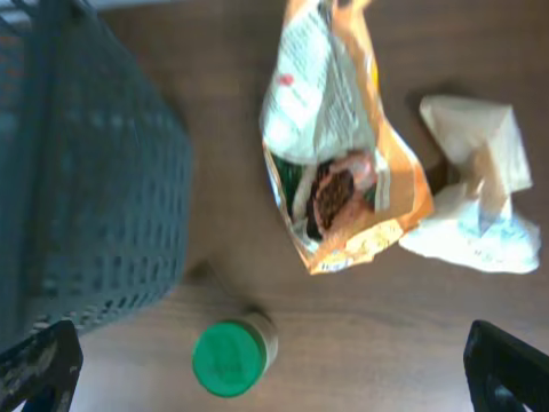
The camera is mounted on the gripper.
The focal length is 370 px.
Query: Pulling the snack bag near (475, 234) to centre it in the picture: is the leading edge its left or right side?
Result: left
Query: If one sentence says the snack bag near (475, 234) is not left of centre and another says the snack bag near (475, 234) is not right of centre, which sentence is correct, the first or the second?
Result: the first
